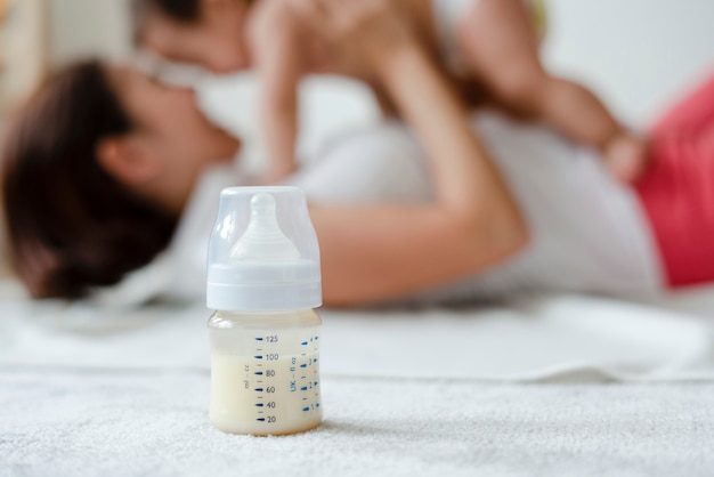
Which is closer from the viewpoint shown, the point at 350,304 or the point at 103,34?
the point at 350,304

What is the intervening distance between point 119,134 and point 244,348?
0.97m

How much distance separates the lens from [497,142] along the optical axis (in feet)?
4.28

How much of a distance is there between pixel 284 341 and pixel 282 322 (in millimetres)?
13

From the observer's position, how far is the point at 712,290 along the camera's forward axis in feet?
4.27

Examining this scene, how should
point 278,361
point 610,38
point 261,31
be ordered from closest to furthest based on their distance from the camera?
point 278,361, point 261,31, point 610,38

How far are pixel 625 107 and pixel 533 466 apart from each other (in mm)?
2407

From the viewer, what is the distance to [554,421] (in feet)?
1.82

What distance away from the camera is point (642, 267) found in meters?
1.21

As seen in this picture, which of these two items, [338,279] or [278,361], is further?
[338,279]

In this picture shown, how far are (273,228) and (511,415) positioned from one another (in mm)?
236

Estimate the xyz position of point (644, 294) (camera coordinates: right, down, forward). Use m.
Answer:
(0.49, 0.10, 1.26)

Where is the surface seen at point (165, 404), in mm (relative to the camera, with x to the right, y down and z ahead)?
(-164, 143, 637)

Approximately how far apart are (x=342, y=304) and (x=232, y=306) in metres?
0.66

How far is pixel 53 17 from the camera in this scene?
2639mm

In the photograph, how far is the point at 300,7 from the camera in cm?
127

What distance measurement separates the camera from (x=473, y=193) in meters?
1.08

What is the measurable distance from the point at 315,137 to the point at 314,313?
957mm

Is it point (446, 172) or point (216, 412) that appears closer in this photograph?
point (216, 412)

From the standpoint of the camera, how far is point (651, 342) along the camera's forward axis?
87cm

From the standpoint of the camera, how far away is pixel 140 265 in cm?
144

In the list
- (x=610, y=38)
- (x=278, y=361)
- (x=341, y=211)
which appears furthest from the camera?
(x=610, y=38)

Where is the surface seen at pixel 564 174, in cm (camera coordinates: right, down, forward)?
(35, -11, 125)
